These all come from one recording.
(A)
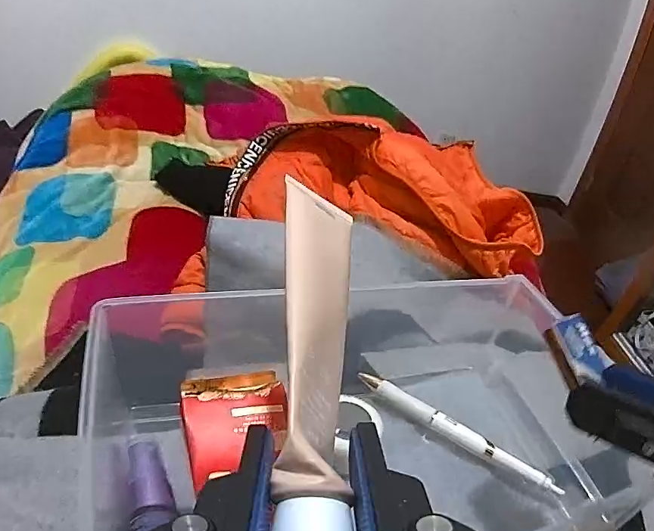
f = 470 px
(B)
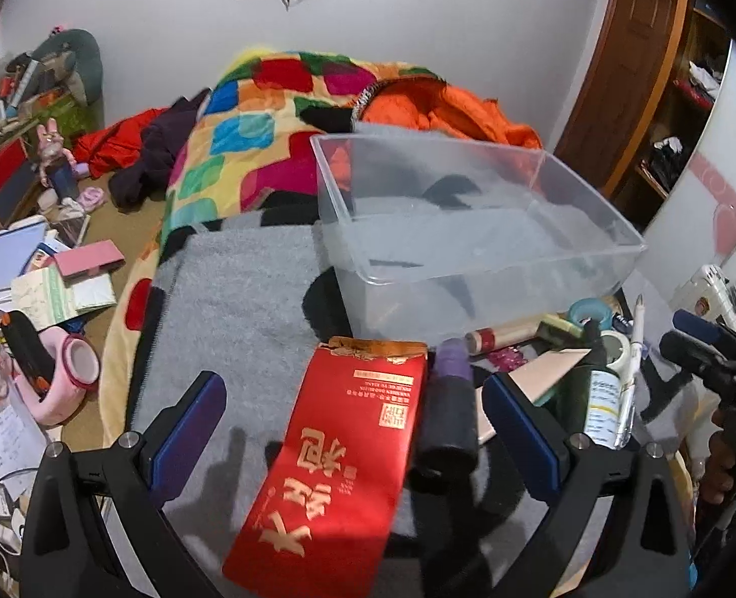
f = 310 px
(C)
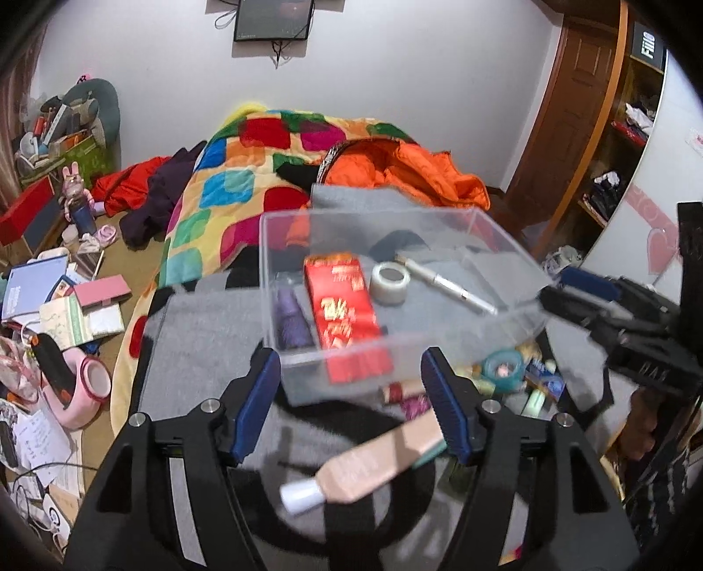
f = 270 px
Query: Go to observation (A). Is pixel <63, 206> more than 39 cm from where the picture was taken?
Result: Yes.
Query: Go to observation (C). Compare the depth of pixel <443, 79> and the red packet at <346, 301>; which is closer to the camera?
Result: The red packet at <346, 301>.
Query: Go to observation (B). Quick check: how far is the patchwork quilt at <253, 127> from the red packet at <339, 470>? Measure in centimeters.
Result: Approx. 60.7 cm.
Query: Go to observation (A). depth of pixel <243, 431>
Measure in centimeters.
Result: Approx. 21.2 cm.
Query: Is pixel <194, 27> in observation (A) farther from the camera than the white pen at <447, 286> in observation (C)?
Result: Yes.
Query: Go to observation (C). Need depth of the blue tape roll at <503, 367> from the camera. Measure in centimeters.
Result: Approx. 19.9 cm.
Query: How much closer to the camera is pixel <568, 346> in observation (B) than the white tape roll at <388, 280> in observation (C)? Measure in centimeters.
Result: 9.7 cm.
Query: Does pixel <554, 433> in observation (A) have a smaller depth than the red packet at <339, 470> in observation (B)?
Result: No.
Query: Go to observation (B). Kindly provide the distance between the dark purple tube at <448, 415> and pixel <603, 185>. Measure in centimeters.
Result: Approx. 231.7 cm.
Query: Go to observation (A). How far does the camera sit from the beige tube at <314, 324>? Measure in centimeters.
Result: Approx. 12.6 cm.
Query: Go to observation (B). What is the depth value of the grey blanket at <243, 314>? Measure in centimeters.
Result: Approx. 18.5 cm.
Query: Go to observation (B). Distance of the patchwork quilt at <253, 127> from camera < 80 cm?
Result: Yes.
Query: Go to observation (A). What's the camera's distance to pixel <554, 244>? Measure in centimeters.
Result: Approx. 203.5 cm.
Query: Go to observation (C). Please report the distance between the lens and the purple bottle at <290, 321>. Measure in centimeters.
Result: Approx. 21.2 cm.
